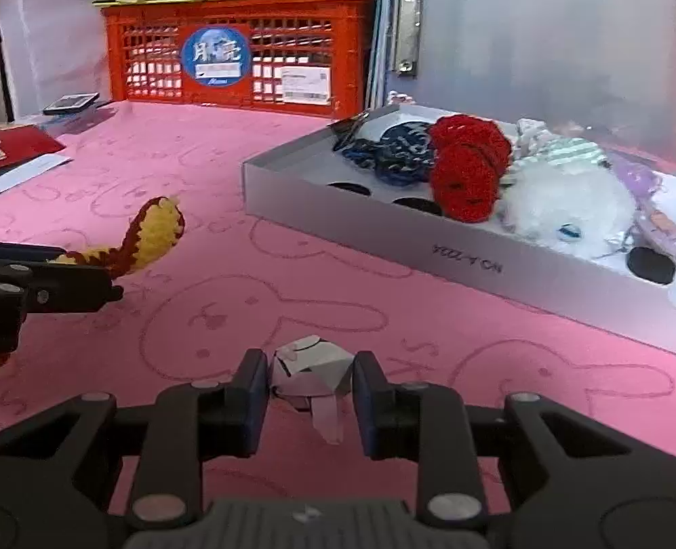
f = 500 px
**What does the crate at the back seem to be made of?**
Plastic

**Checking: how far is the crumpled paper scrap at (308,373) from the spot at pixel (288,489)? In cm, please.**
In the real scene, the crumpled paper scrap at (308,373) and the spot at pixel (288,489) are separated by 4.9 centimeters, point to point.

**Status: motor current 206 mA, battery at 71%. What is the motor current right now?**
The motor current is 206 mA.

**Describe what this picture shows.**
A black gripper holds a small crumpled piece over a pink cloth with rabbit drawings, with a shallow box of fluffy and knitted items and a red-orange crate behind it.

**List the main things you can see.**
Gripper, crumpled scrap, shallow box of soft items, crate, patterned cloth

